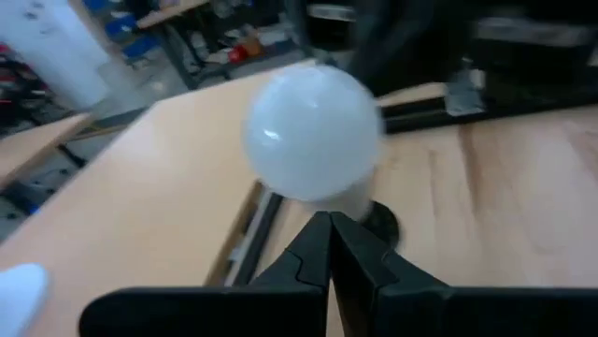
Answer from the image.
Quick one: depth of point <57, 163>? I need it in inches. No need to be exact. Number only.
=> 127
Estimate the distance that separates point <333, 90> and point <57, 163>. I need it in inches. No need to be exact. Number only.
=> 161
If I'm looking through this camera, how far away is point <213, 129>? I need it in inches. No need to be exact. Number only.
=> 33
